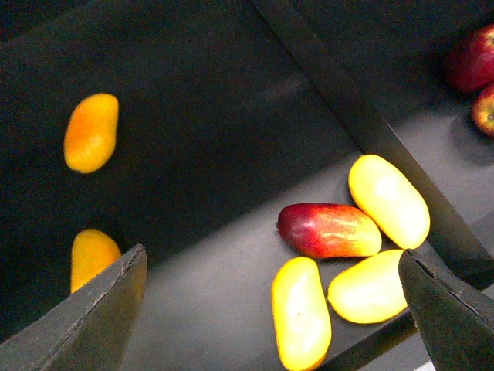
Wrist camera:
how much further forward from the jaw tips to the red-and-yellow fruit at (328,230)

about 0.183 m

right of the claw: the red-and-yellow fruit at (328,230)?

yes

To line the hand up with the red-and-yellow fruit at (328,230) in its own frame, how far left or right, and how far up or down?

0.077 m right, 0.131 m down

